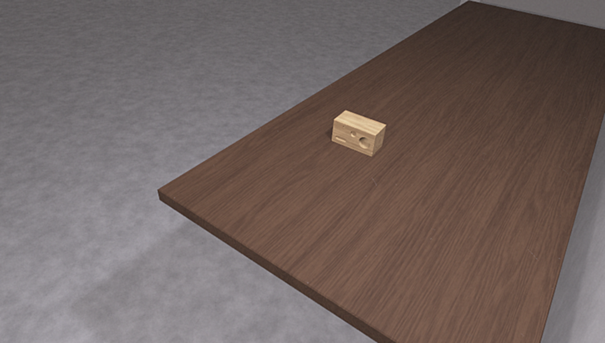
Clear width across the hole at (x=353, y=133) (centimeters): 1.4 cm
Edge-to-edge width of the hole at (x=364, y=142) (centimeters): 2.8 cm
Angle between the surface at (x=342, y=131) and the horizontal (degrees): 90 degrees
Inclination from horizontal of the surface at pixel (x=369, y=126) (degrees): 0 degrees
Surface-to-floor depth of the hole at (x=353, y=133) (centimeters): 0.5 cm
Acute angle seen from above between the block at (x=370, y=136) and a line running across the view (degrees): 34 degrees
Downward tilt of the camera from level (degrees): 38 degrees
